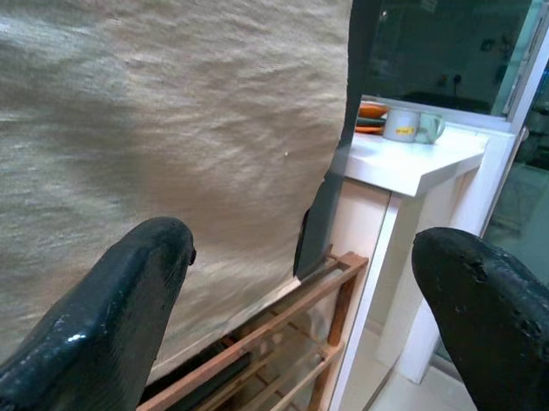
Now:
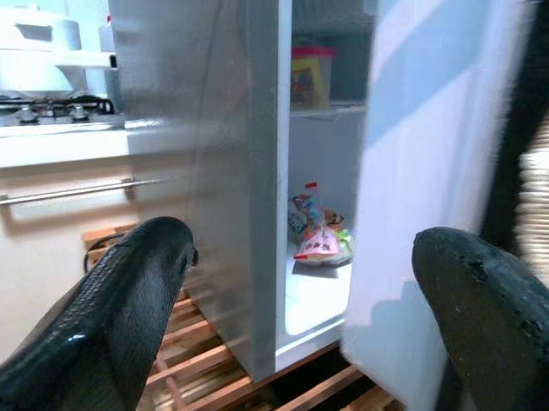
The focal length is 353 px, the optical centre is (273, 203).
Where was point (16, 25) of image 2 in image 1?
out of view
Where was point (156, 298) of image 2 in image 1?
on the gripper
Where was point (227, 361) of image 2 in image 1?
out of view
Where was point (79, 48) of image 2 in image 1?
out of view
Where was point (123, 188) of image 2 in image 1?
out of view
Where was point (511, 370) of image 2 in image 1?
on the gripper
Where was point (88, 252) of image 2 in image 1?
out of view
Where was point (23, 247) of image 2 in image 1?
out of view
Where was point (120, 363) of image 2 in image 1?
on the gripper
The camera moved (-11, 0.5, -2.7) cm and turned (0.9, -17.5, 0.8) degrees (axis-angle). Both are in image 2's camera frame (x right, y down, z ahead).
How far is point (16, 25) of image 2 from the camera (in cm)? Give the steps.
Same point in image 1: out of view, so can't triangulate
Depth by eye ≈ 75.5 cm
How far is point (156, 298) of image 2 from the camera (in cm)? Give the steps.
Same point in image 1: it moves with the camera, so can't triangulate
Depth by eye ≈ 7.7 cm
